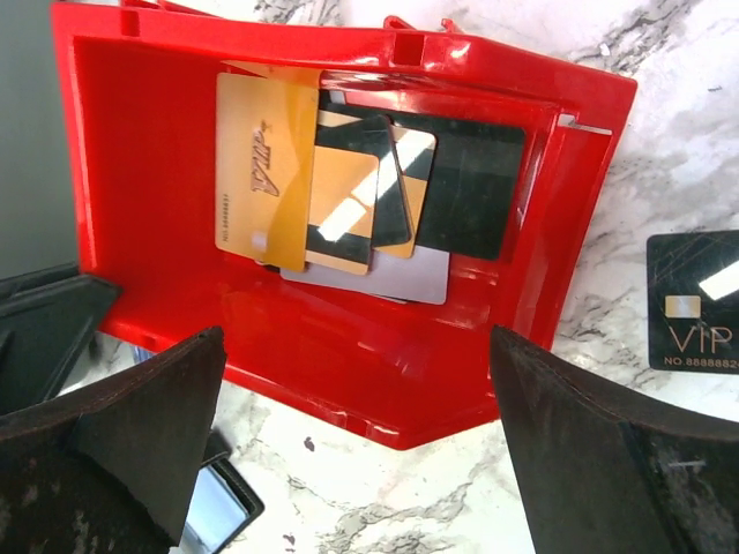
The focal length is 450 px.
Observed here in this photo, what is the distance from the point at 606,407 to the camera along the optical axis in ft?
0.265

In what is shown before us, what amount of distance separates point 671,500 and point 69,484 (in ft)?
0.299

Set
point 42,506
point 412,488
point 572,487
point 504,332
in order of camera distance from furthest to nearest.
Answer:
point 412,488, point 504,332, point 572,487, point 42,506

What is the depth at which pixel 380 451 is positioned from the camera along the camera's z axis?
0.248 meters

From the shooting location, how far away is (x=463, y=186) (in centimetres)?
18.2

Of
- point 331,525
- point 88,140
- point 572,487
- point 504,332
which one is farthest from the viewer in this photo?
point 331,525

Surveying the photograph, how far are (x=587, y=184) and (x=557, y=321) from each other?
0.153 feet

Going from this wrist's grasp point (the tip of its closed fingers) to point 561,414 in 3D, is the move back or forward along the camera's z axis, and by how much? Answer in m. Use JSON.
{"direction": "back", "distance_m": 0.056}

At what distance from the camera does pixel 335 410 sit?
0.517ft

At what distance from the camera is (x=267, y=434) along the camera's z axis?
285 millimetres

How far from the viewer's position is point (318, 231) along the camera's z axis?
0.208m

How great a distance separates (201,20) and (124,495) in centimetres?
12.2

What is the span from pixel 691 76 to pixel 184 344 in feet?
0.618

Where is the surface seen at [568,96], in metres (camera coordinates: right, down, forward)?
(0.052, -0.049, 0.119)

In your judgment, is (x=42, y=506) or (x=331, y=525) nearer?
(x=42, y=506)

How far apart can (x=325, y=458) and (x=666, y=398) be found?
181 millimetres

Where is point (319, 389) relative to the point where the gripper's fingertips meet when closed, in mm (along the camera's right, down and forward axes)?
(-14, 20, 15)

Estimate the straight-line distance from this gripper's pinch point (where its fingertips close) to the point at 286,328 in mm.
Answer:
53

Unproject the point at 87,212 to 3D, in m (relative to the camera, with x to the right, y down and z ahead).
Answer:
(-0.108, -0.025, 0.169)

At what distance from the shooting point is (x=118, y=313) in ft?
0.600

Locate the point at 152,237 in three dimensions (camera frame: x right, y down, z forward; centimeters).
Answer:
(-9.5, -1.8, 19.3)

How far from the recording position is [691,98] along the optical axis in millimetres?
156

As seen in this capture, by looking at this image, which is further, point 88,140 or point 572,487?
point 88,140

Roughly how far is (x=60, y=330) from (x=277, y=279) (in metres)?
0.092

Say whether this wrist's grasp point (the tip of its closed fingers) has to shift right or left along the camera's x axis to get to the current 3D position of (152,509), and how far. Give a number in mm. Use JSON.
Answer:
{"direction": "left", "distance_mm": 44}

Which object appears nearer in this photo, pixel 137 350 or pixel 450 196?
pixel 450 196

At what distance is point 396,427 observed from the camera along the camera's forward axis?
15.4cm
